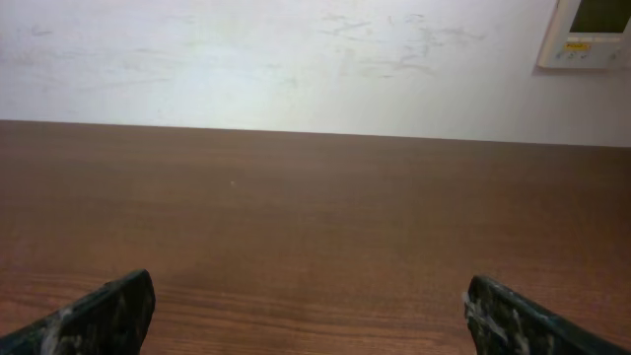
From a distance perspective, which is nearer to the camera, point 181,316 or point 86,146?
point 181,316

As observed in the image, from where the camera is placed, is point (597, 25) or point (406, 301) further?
point (597, 25)

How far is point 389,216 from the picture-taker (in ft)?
1.317

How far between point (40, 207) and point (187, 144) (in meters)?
0.229

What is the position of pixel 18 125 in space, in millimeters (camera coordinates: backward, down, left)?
(-632, -100, 587)

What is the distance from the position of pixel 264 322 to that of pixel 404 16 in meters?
0.492

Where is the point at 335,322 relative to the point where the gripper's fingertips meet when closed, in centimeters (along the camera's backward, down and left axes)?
(-17.8, 9.1, -2.0)

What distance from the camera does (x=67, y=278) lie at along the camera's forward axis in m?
0.307

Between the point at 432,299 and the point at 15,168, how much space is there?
0.613m

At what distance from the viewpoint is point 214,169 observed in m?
0.498

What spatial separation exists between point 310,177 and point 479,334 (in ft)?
1.311

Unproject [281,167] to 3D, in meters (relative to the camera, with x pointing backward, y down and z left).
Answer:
(-0.505, -0.014, 0.049)

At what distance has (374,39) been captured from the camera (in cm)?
53.5

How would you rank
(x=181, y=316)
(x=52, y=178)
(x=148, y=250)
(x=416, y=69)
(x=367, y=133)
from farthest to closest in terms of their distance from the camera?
(x=367, y=133)
(x=416, y=69)
(x=52, y=178)
(x=148, y=250)
(x=181, y=316)

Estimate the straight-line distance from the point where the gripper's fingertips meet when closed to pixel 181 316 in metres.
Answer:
0.229

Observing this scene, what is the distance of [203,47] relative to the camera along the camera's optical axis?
0.561 meters

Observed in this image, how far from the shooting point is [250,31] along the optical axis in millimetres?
541

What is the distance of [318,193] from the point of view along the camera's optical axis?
0.443 m

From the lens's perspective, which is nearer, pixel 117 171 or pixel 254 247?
pixel 254 247

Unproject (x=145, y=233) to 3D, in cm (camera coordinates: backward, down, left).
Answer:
(-36.6, 6.6, 19.2)

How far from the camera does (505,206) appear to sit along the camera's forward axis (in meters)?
0.425

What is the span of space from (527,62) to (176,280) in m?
0.618

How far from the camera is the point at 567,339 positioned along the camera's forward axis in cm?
6.1

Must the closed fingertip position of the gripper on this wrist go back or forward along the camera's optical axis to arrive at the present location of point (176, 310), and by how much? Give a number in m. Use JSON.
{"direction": "forward", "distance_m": 0.186}

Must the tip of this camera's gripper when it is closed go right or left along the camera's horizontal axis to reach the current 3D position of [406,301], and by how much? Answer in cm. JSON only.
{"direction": "right", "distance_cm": 8.6}

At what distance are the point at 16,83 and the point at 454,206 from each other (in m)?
0.819

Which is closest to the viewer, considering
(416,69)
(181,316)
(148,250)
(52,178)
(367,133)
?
(181,316)
